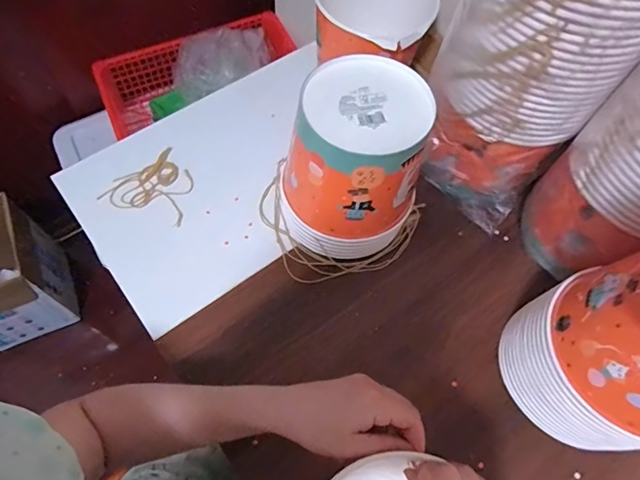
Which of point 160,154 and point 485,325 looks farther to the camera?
point 160,154

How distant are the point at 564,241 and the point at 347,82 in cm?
29.9

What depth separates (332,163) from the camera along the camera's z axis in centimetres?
41.9

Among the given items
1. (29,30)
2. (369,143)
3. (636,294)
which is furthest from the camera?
(29,30)

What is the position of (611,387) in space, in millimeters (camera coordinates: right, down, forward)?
(235, 121, 360)

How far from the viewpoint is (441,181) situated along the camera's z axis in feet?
1.901

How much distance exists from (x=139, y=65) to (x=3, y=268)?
2.218ft

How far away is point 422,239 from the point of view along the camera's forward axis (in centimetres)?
56.2

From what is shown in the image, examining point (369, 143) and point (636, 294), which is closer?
point (636, 294)

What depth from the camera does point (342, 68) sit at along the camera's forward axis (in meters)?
0.457

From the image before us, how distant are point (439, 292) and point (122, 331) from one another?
1.117m

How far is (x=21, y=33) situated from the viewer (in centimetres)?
79.6

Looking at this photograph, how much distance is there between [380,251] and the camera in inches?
21.31

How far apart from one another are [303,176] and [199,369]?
23.9 cm

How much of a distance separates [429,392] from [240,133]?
42.8cm

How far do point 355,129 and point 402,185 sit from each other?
0.078 meters

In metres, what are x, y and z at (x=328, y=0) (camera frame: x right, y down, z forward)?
(0.011, -0.356, 0.658)

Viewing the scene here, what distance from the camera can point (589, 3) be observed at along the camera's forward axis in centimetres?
34.8

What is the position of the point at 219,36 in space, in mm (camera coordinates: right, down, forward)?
(-231, -462, 981)

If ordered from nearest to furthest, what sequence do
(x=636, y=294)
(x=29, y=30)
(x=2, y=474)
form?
(x=2, y=474) < (x=636, y=294) < (x=29, y=30)

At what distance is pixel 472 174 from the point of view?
54.2cm

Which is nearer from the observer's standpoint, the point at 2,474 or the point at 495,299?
the point at 2,474

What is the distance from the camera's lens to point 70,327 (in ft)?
3.912
